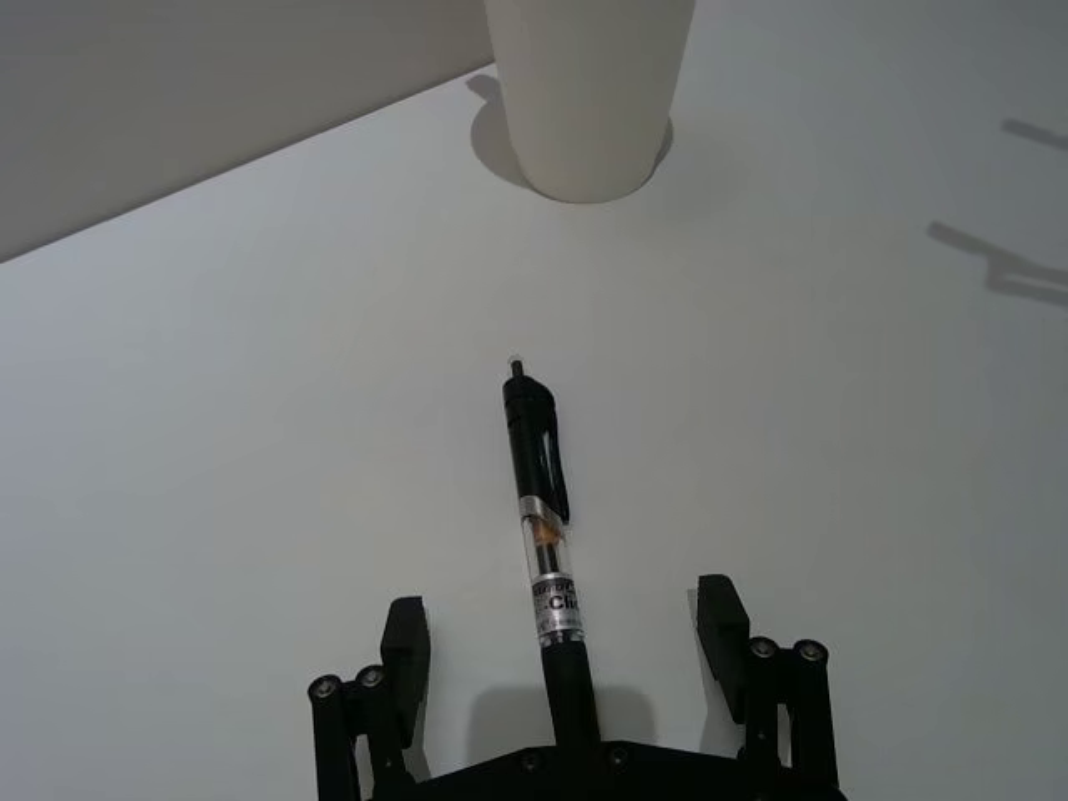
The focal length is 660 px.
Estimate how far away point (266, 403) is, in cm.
21.0
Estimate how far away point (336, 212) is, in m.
0.258
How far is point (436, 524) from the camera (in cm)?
19.6
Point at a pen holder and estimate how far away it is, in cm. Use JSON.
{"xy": [588, 67], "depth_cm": 21.6}
